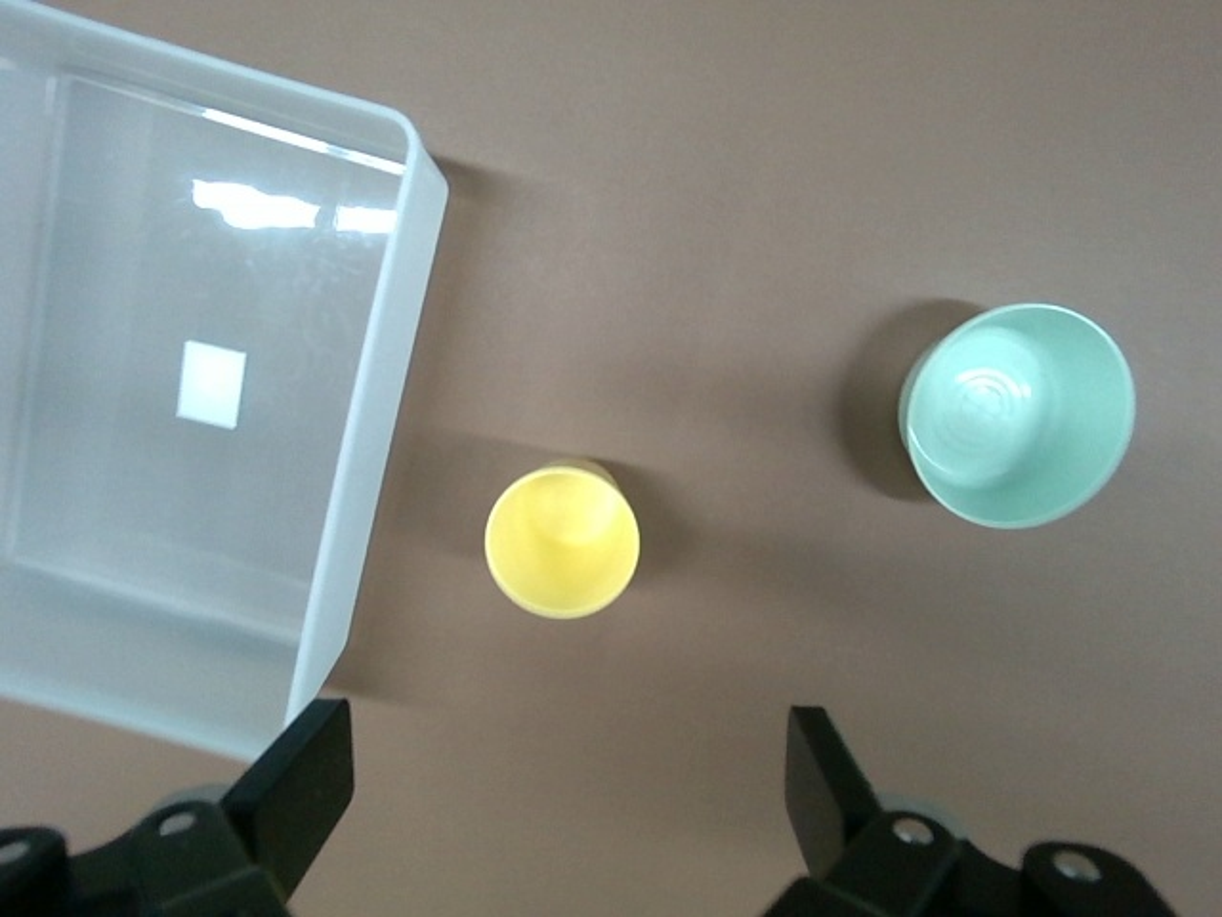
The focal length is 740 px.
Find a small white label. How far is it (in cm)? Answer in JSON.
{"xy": [214, 371], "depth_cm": 43.2}
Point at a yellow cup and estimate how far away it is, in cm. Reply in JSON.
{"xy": [562, 535], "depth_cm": 44.9}
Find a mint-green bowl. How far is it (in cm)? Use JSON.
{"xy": [1020, 402], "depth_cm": 43.1}
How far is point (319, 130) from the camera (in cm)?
39.3
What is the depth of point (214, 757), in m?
0.48
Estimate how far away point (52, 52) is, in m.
0.38
